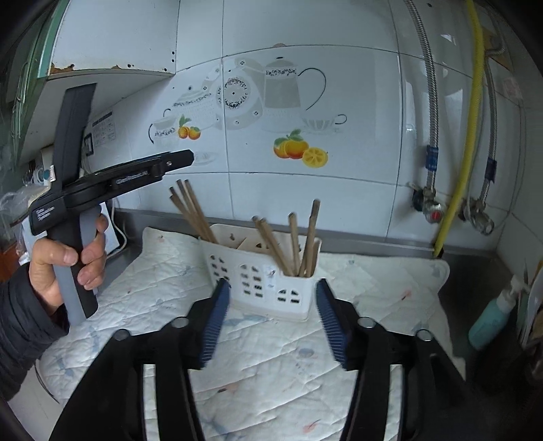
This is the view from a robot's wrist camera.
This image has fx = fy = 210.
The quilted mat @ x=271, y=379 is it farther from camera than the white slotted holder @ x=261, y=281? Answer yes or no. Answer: no
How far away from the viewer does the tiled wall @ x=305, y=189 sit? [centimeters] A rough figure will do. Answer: Its depth is about 39 centimeters.
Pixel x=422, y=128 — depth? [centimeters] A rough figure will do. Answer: It's about 26 centimeters away.
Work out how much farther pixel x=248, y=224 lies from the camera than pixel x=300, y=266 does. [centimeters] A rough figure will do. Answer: Depth difference is 16 centimeters.
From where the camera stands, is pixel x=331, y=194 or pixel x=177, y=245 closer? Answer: Pixel x=331, y=194 is nearer the lens.
